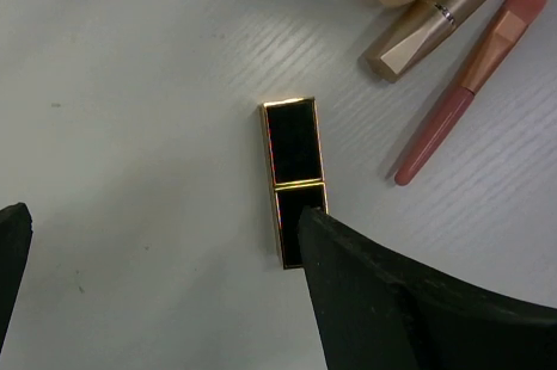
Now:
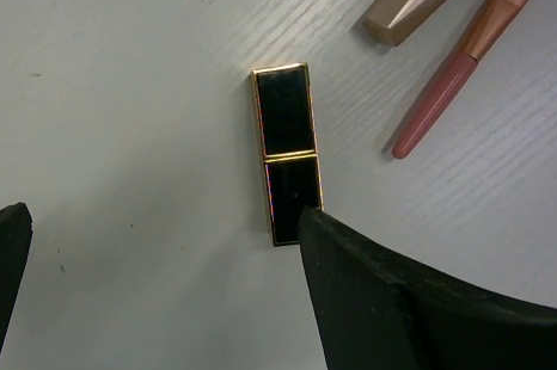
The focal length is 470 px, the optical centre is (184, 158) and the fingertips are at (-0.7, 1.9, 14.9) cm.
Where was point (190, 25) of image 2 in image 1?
[202, 58]
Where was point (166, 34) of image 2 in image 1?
[179, 66]
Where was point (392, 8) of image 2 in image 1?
[393, 46]
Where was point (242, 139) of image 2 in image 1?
[251, 164]
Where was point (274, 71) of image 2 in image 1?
[283, 104]
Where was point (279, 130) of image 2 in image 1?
[288, 160]
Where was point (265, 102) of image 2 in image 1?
[275, 133]
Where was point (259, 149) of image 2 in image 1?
[269, 178]
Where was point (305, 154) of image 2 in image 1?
[312, 182]
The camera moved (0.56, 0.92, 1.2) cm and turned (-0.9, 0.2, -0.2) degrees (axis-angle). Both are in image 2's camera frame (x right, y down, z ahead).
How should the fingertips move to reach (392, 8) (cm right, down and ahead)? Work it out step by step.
Same point in image 1: (393, 46)
Lens distortion: small
Corrected for the turn = (393, 46) rotated by (0.9, -0.2, 0.2) degrees = (392, 39)
Parallax in y = 39 − 8 = 31 px
Pixels from centre = 39 − 158 = -119 px
Depth = (focal length × move down − pixels from centre × move ahead) ÷ parallax = (470 × 0.92 − (-119) × 1.2) ÷ 31 = (432.4 − (-142.8)) ÷ 31 = 575.2 ÷ 31 = 18.6 cm
Right of the camera = (x − centre x) × depth ÷ focal length = (392 − 184) × 18.6 ÷ 470 = 8.2 cm
Down from the camera = (y − centre y) × depth ÷ focal length = (8 − 158) × 18.6 ÷ 470 = -5.9 cm
From the fingertips = (right, down, depth) − fingertips = (8.2, -5.9, 18.6) − (-0.7, 1.9, 14.9) = (8.9, -7.8, 3.7) cm
Would closing now pinch that exact spot? no
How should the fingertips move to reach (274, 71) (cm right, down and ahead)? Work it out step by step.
Same point in image 1: (283, 104)
Lens distortion: small
Corrected for the turn = (283, 104) rotated by (0.9, -0.2, 0.2) degrees = (282, 97)
Parallax in y = 97 − 71 = 26 px
Pixels from centre = 97 − 158 = -61 px
Depth = (focal length × move down − pixels from centre × move ahead) ÷ parallax = (470 × 0.92 − (-61) × 1.2) ÷ 26 = (432.4 − (-73.2)) ÷ 26 = 505.6 ÷ 26 = 19.4 cm
Right of the camera = (x − centre x) × depth ÷ focal length = (274 − 184) × 19.4 ÷ 470 = 3.7 cm
Down from the camera = (y − centre y) × depth ÷ focal length = (71 − 158) × 19.4 ÷ 470 = -3.6 cm
From the fingertips = (right, down, depth) − fingertips = (3.7, -3.6, 19.4) − (-0.7, 1.9, 14.9) = (4.4, -5.5, 4.5) cm
Would closing now pinch that exact spot? no
